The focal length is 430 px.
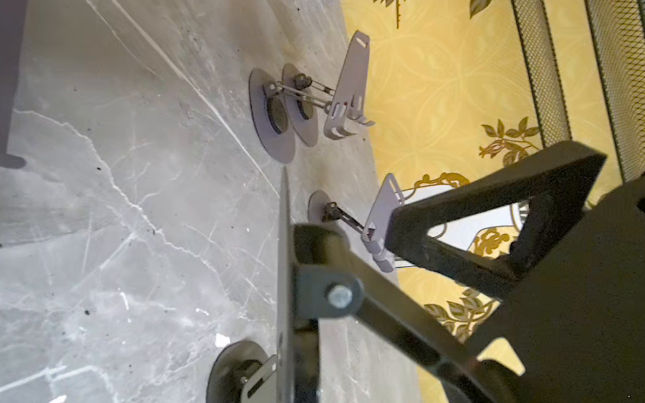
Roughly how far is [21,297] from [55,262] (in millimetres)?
21

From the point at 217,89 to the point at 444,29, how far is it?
1.730 ft

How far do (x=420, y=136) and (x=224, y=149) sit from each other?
50.6 cm

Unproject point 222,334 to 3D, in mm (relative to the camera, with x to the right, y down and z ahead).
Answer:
(-66, 82, 274)

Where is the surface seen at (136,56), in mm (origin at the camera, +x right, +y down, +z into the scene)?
(-112, -81, 253)

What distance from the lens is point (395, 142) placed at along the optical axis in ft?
2.554

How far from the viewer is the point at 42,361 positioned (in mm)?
162

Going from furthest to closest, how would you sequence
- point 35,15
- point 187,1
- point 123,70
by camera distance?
point 187,1
point 123,70
point 35,15

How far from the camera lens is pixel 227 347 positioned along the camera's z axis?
0.902 feet

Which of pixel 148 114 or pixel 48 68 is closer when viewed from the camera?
pixel 48 68

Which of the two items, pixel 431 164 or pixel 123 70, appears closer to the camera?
pixel 123 70

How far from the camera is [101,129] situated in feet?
0.709

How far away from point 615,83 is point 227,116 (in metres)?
0.514

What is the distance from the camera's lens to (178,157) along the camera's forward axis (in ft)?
0.885

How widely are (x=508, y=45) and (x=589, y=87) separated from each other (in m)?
0.126

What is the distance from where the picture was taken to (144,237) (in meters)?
0.229

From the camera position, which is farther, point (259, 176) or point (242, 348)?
point (259, 176)

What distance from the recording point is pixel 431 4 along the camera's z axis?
74.8 centimetres

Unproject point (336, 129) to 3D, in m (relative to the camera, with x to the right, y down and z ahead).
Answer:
(0.010, -0.060, 0.399)

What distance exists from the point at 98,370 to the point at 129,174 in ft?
0.317

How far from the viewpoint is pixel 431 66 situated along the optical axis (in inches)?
29.69

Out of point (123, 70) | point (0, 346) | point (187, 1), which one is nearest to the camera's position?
point (0, 346)

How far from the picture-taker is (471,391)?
12.3cm
